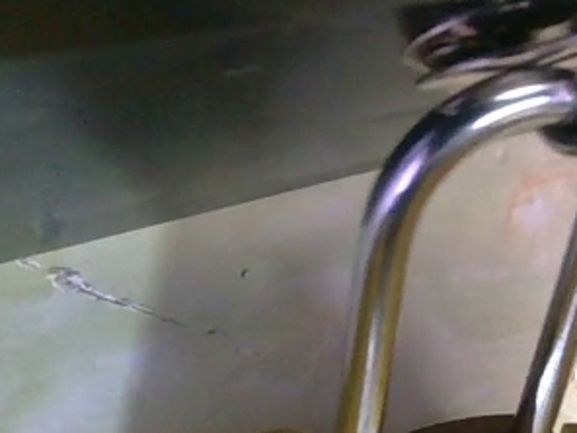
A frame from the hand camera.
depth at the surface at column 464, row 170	4.5 inches
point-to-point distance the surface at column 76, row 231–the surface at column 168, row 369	0.8 inches
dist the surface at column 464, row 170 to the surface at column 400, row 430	1.5 inches
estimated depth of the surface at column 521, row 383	4.3 inches
